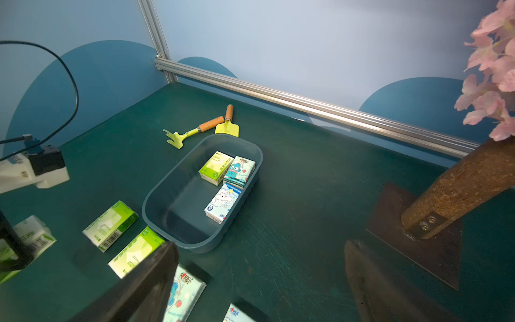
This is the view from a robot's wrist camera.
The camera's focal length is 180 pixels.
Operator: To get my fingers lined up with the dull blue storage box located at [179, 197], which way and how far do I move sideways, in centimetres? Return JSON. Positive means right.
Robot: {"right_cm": -18.1}
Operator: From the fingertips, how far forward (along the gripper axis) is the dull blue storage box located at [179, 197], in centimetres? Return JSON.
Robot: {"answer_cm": 26.3}
